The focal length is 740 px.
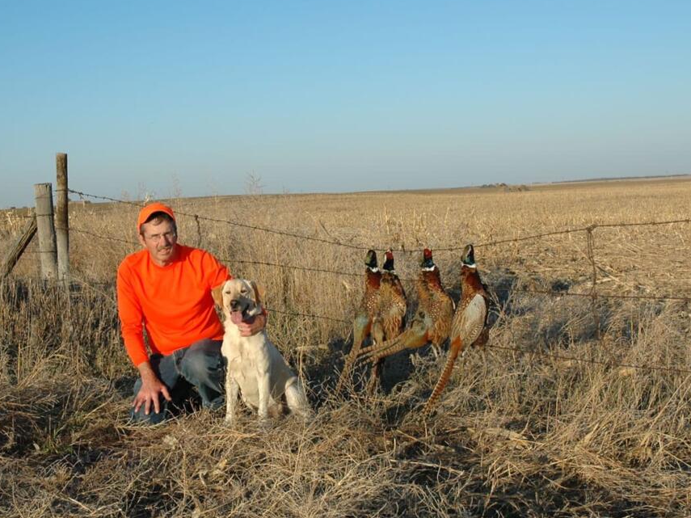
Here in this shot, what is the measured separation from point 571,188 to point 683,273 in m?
62.3

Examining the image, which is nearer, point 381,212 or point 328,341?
point 328,341

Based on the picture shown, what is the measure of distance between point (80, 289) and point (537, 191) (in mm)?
52758

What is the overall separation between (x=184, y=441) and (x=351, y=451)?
969 mm

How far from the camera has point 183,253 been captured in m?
5.01

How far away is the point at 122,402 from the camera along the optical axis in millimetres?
4938

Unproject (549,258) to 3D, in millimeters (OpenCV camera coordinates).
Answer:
(3064, -8, 11339)

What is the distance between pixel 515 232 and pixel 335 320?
9.68 meters

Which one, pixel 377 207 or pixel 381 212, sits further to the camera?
pixel 377 207

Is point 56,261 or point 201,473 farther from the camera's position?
point 56,261

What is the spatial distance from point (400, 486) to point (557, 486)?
2.66 ft

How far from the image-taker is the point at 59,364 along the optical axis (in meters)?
5.70

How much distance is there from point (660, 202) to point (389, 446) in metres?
27.4

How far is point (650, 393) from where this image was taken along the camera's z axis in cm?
488

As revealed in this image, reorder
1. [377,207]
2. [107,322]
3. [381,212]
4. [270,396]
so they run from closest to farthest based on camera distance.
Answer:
[270,396], [107,322], [381,212], [377,207]

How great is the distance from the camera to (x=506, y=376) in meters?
4.96

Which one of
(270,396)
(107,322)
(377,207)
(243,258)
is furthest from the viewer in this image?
(377,207)

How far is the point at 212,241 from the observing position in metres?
9.39

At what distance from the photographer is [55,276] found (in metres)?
7.34

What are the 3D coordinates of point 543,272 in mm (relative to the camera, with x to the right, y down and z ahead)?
(2665, 189, 10139)

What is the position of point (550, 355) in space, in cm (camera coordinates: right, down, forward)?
(148, 70, 541)

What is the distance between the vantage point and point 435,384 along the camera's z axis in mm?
5340

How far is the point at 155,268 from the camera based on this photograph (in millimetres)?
4969
